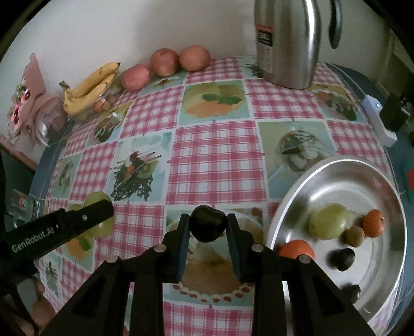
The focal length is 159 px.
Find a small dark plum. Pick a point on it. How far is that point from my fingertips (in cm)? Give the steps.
Where the fingertips would meet: at (207, 221), depth ≈ 12.9 cm
Small dark plum: at (207, 226), depth ≈ 11.1 cm
Forward = object depth - fingertip depth = 11.1 - 12.9 = -1.8 cm
Right of the fingertips ≈ -0.1 cm
Down from the fingertips ≈ -0.1 cm
Straight-line distance = √(forward² + right² + down²) = √((-1.8)² + (-0.1)² + (-0.1)²) = 1.8 cm
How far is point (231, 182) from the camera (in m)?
0.19
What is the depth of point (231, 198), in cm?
18.2
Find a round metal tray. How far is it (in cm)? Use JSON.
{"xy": [309, 181], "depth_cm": 14.1}
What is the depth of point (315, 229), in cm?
12.6
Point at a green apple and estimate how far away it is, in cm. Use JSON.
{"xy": [329, 224], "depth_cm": 11.6}
